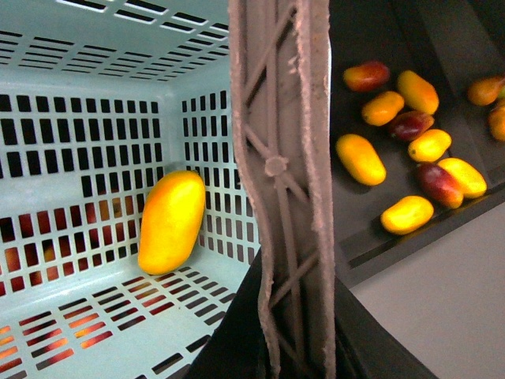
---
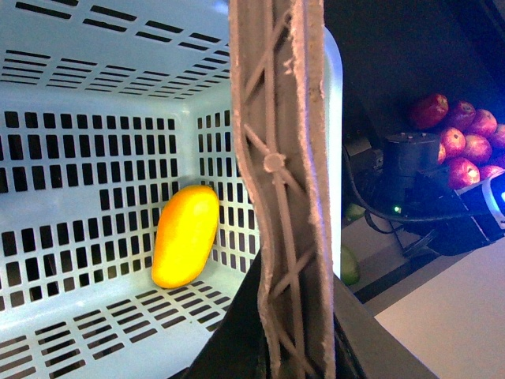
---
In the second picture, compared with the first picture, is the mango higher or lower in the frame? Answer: lower
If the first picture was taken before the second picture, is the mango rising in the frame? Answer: no
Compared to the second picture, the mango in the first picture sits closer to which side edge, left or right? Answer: right
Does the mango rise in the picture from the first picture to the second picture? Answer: no
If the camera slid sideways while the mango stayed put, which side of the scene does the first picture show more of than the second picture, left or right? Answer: left
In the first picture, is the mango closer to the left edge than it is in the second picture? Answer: no
